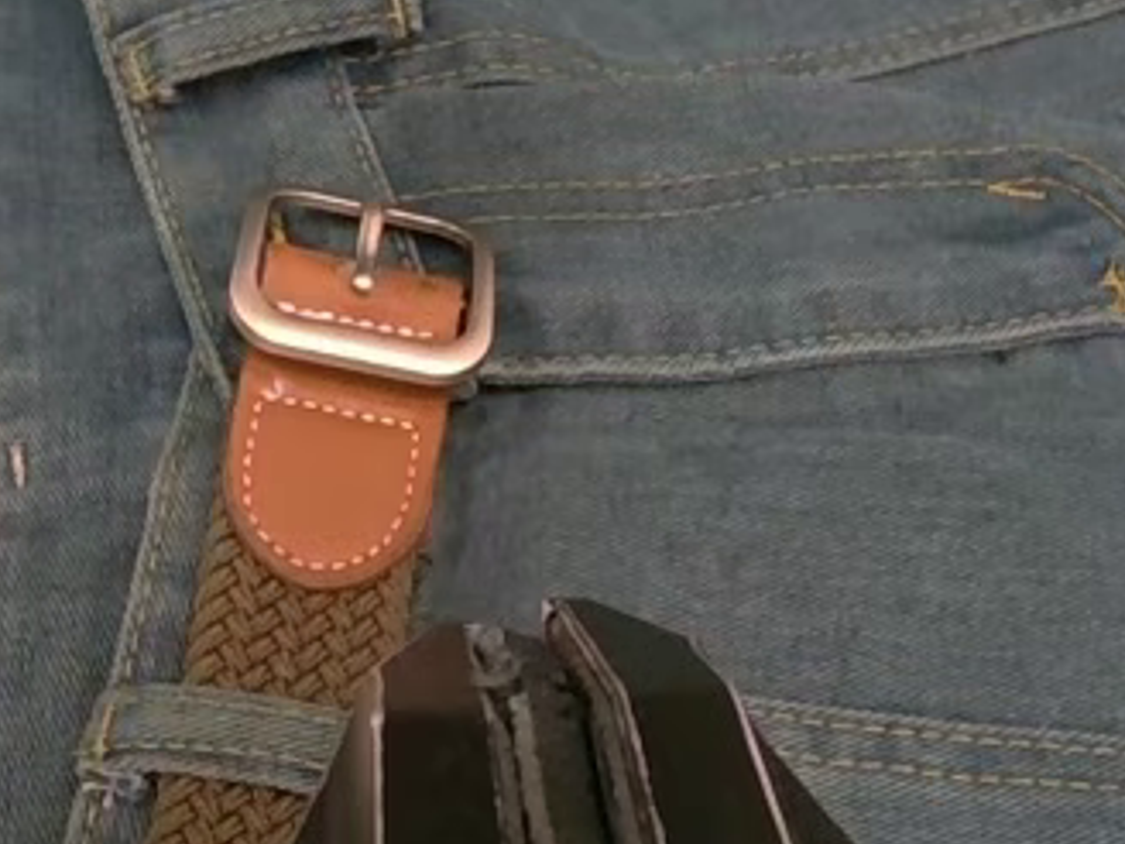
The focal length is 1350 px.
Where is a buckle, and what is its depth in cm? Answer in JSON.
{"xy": [444, 365], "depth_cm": 14.9}
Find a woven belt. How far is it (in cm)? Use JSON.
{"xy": [368, 344], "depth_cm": 14.8}
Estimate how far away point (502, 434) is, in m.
0.17
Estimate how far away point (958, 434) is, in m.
0.18
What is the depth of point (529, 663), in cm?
8.2
